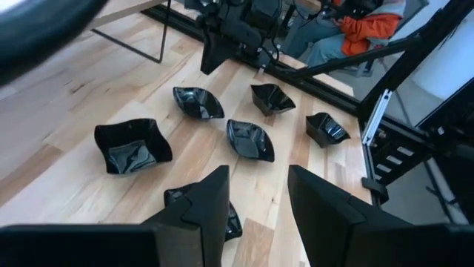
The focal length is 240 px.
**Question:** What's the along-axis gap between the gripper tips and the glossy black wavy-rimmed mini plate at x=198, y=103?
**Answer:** ~349 millimetres

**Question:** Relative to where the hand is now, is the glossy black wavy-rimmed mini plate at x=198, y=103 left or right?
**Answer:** left

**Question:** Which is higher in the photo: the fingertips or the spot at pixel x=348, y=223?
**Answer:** the fingertips

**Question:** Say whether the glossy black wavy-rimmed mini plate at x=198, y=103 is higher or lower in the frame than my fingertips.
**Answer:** higher

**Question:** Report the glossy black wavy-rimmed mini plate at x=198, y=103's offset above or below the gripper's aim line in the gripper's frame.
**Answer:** 42 millimetres down

